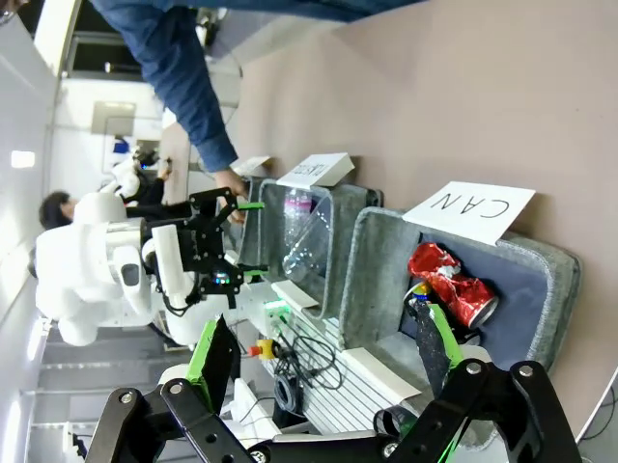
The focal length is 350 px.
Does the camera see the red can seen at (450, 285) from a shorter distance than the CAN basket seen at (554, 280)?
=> No
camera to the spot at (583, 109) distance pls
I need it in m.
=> 0.263 meters
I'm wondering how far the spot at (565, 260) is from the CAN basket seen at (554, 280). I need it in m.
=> 0.036 meters
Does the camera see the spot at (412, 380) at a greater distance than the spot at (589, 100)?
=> Yes
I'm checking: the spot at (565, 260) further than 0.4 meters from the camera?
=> No
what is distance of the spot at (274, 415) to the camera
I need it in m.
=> 1.120 meters
